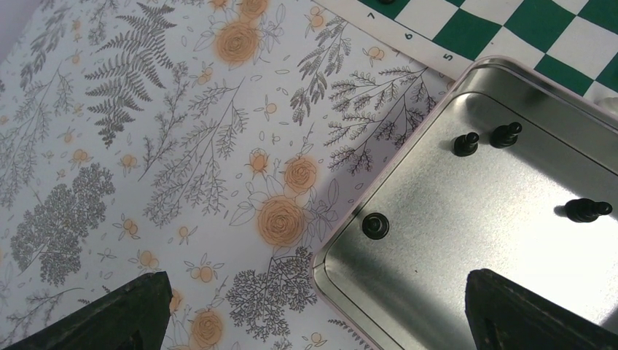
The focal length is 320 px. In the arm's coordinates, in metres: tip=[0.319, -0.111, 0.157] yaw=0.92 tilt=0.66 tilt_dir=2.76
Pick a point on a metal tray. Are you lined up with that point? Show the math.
Metal tray: pixel (471, 208)
Spot straight below the gripper: (358, 257)
Offset right in the picture ~ 0.082 m
Offset up in the picture ~ 0.035 m
Picture right, in the arm's axes = (cos(yaw), sin(yaw)) = (cos(0.92), sin(0.92)) = (0.606, 0.796)
Picture up, in the arm's axes = (-sin(yaw), cos(yaw)) = (-0.796, 0.606)
Move = offset right * picture right + offset up * picture up = 0.082 * (0.606, 0.796) + 0.035 * (-0.796, 0.606) = (0.022, 0.086) m
Goal = tip + move = (0.319, -0.111) + (0.022, 0.086) = (0.341, -0.025) m
Length of the move = sqrt(0.022**2 + 0.086**2) = 0.089 m
Lined up (within 0.02 m)? 0.089 >= 0.02, so no
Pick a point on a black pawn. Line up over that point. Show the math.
Black pawn: pixel (505, 134)
Spot straight below the gripper: (358, 257)
Offset right in the picture ~ 0.105 m
Offset up in the picture ~ 0.083 m
Picture right, in the arm's axes = (cos(yaw), sin(yaw)) = (cos(0.92), sin(0.92)) = (0.606, 0.796)
Picture up, in the arm's axes = (-sin(yaw), cos(yaw)) = (-0.796, 0.606)
Move = offset right * picture right + offset up * picture up = 0.105 * (0.606, 0.796) + 0.083 * (-0.796, 0.606) = (-0.002, 0.134) m
Goal = tip + move = (0.319, -0.111) + (-0.002, 0.134) = (0.317, 0.023) m
Length of the move = sqrt((-0.002)**2 + 0.134**2) = 0.134 m
Already lined up (within 0.02 m)? 0.134 >= 0.02, so no
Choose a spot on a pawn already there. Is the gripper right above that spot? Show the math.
Pawn already there: pixel (584, 209)
Spot straight below the gripper: (358, 257)
Offset right in the picture ~ 0.147 m
Offset up in the picture ~ 0.030 m
Picture right, in the arm's axes = (cos(yaw), sin(yaw)) = (cos(0.92), sin(0.92)) = (0.606, 0.796)
Picture up, in the arm's axes = (-sin(yaw), cos(yaw)) = (-0.796, 0.606)
Move = offset right * picture right + offset up * picture up = 0.147 * (0.606, 0.796) + 0.030 * (-0.796, 0.606) = (0.065, 0.135) m
Goal = tip + move = (0.319, -0.111) + (0.065, 0.135) = (0.384, 0.024) m
Length of the move = sqrt(0.065**2 + 0.135**2) = 0.150 m
Lined up (within 0.02 m)? 0.150 >= 0.02, so no
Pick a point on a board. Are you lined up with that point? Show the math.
Board: pixel (557, 34)
Spot straight below the gripper: (358, 257)
Offset right in the picture ~ 0.154 m
Offset up in the picture ~ 0.160 m
Picture right, in the arm's axes = (cos(yaw), sin(yaw)) = (cos(0.92), sin(0.92)) = (0.606, 0.796)
Picture up, in the arm's axes = (-sin(yaw), cos(yaw)) = (-0.796, 0.606)
Move = offset right * picture right + offset up * picture up = 0.154 * (0.606, 0.796) + 0.160 * (-0.796, 0.606) = (-0.034, 0.220) m
Goal = tip + move = (0.319, -0.111) + (-0.034, 0.220) = (0.285, 0.109) m
Length of the move = sqrt((-0.034)**2 + 0.220**2) = 0.223 m
Lined up (within 0.02 m)? 0.223 >= 0.02, so no
